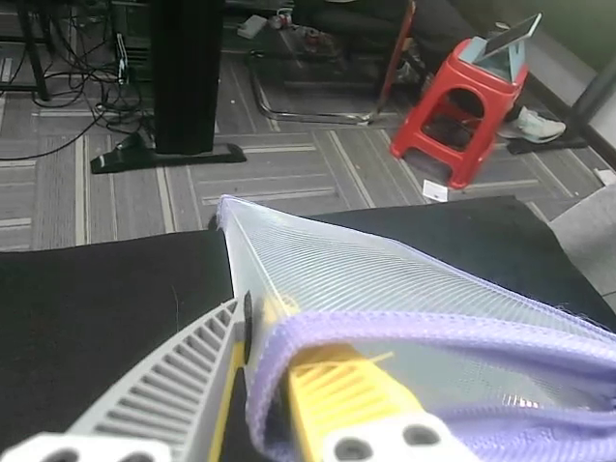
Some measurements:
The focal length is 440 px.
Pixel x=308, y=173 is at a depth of 57.4 inches.
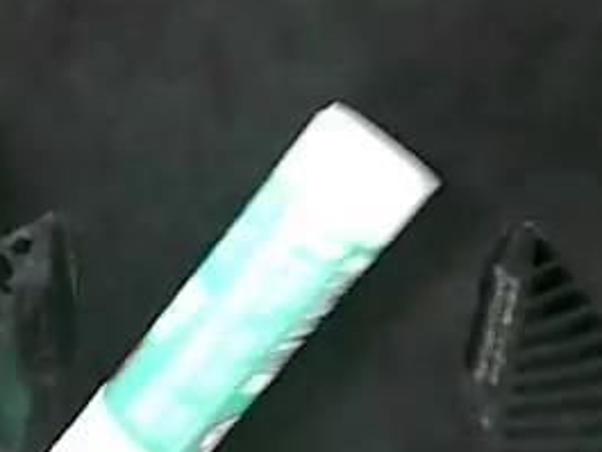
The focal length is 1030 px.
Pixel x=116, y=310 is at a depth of 7.2 inches.
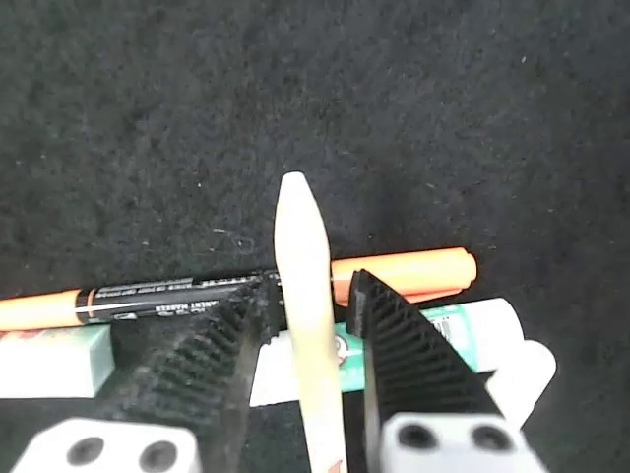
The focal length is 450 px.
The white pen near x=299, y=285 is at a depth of 4.8 inches.
